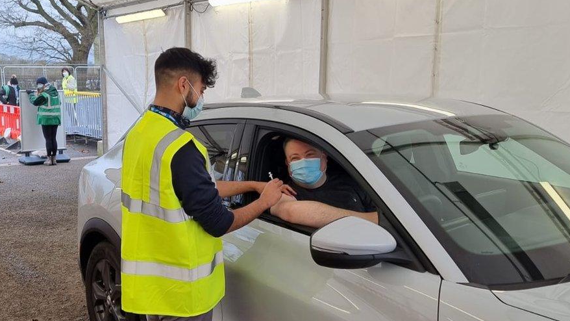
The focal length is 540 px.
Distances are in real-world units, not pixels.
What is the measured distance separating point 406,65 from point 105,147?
25.9 ft

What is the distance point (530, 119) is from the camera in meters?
5.02

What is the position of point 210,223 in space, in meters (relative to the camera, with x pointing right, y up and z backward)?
(-0.29, -0.24, -2.05)

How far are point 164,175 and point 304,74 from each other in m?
5.37

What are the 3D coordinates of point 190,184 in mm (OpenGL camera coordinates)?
(-356, -89, -2018)

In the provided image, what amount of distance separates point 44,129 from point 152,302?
10224 millimetres

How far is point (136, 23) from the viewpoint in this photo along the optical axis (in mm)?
10233

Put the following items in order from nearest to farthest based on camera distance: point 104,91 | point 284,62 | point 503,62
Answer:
point 503,62, point 284,62, point 104,91

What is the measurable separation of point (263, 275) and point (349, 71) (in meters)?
4.79

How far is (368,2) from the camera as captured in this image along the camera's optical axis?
6270mm

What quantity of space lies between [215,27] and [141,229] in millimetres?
6920

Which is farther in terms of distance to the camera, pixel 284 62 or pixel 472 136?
pixel 284 62

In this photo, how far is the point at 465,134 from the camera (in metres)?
2.33

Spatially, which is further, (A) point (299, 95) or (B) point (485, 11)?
(B) point (485, 11)

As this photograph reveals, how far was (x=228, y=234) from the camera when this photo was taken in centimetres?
249

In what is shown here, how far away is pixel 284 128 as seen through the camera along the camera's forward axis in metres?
2.38

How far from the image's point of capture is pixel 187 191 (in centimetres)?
202

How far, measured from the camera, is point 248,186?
2.44 metres

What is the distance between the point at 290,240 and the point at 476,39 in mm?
3977

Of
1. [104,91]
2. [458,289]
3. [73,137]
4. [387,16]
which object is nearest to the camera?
[458,289]

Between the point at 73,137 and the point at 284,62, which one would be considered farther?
the point at 73,137

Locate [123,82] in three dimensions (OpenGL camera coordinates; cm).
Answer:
(-324, 156, -1079)

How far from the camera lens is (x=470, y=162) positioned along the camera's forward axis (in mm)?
2341
